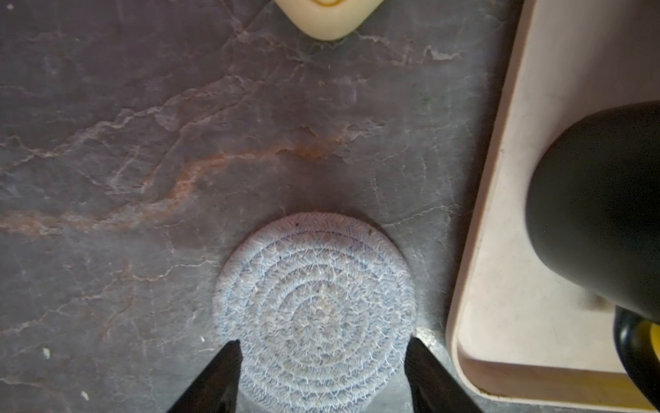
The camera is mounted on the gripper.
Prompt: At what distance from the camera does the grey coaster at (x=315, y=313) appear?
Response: 0.129m

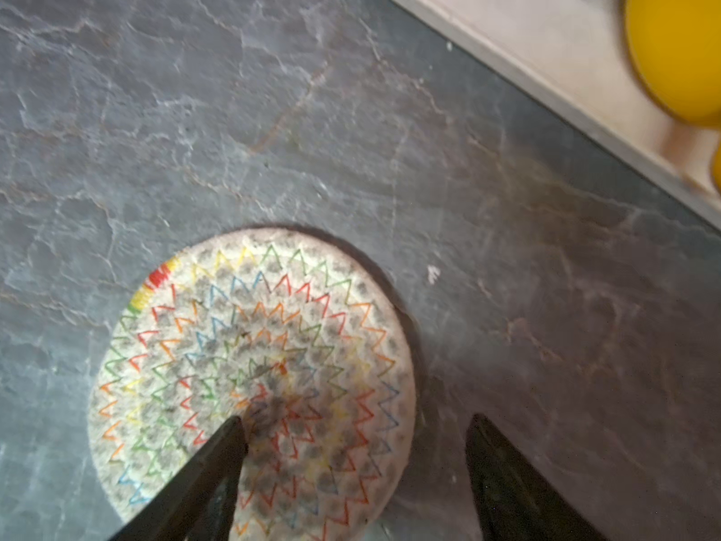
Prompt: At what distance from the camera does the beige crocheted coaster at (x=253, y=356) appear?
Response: 0.100m

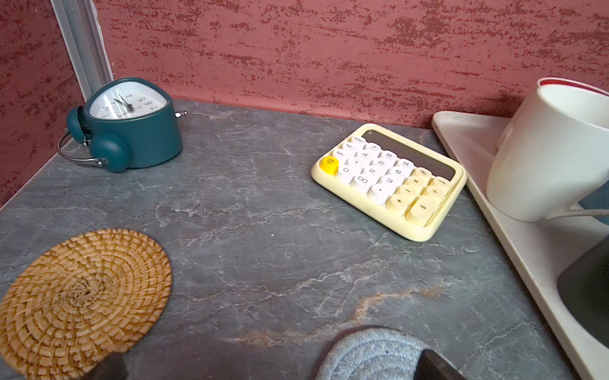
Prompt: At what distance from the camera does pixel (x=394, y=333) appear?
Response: 0.206m

